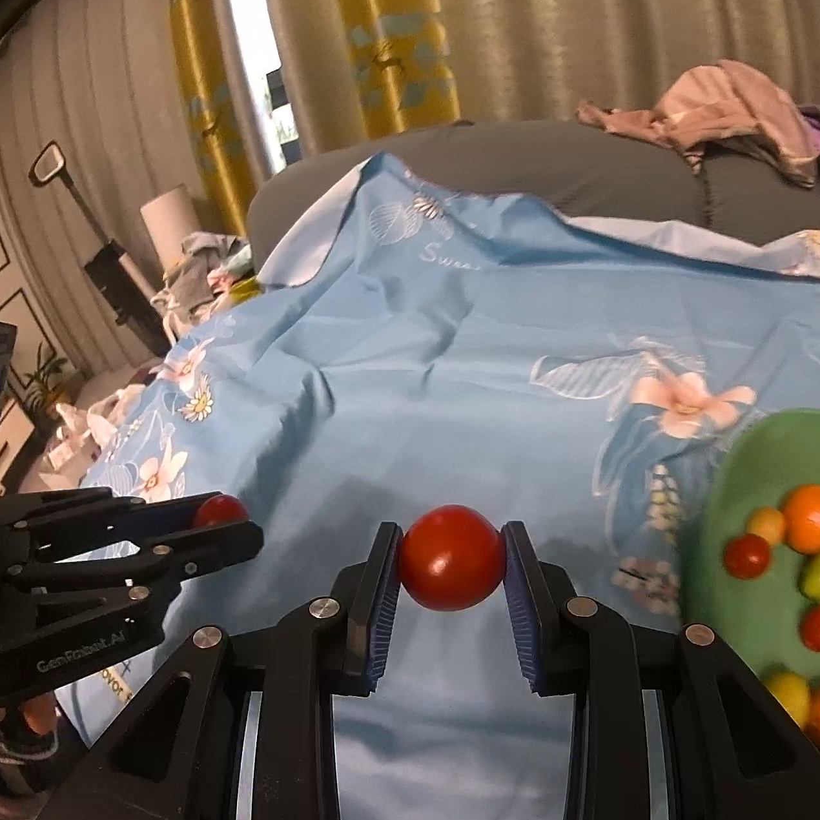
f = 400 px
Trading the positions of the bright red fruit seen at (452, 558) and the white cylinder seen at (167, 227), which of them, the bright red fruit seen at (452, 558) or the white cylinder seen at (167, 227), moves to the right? the white cylinder
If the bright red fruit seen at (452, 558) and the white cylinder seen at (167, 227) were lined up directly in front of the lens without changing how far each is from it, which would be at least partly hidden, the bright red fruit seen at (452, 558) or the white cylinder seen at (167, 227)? the white cylinder
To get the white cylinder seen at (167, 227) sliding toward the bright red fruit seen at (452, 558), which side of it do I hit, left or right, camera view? left
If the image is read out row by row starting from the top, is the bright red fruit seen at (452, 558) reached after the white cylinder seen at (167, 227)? yes
